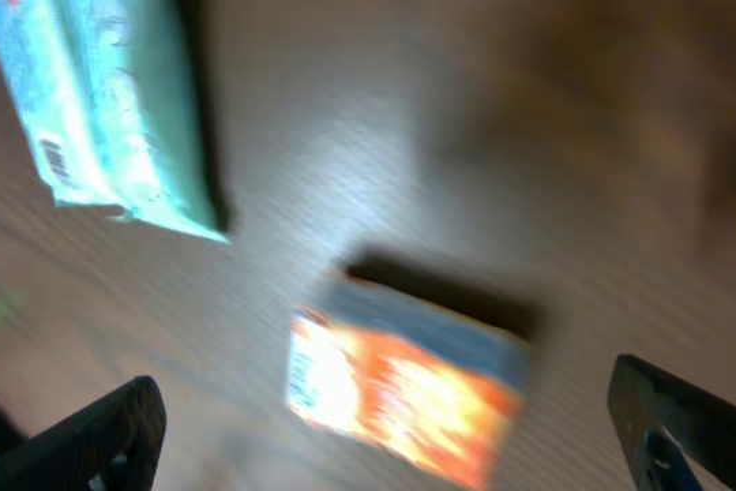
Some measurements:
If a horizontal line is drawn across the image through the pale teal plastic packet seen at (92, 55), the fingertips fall below it.
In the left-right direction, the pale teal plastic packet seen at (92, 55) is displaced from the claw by 8.6 cm to the left.
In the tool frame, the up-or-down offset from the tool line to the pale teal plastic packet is 6.8 cm up.
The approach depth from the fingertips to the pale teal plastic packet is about 7.3 cm.
